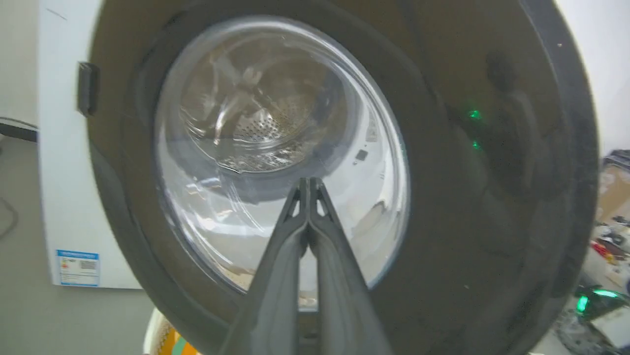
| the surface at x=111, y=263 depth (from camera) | 0.47 m |
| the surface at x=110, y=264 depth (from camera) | 0.47 m |
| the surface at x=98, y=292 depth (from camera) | 0.50 m |
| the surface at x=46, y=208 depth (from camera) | 0.37 m |
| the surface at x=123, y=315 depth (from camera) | 0.49 m |
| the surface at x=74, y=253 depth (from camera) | 0.44 m |
